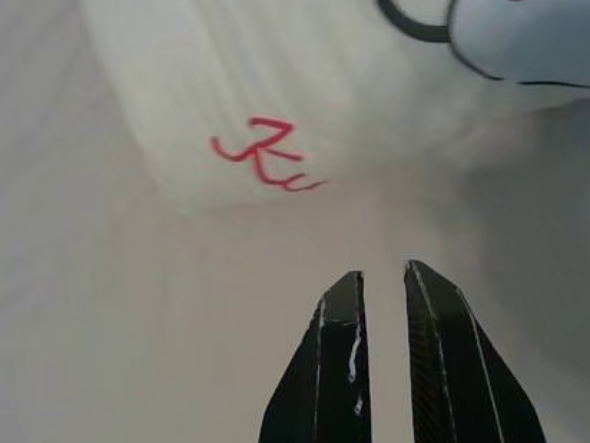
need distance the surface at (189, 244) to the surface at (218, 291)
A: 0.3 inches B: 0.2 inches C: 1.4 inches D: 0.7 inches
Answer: C
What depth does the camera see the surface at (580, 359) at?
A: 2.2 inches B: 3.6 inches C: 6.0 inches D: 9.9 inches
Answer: D
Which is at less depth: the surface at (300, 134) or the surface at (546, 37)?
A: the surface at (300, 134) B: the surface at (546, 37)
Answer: B
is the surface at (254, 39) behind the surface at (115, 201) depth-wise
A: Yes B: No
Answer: B
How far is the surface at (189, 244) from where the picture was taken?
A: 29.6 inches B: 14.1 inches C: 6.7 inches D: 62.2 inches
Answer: B
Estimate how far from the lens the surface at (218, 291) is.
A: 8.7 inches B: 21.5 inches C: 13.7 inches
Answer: C
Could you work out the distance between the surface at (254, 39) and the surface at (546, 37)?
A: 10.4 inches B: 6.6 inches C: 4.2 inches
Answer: C
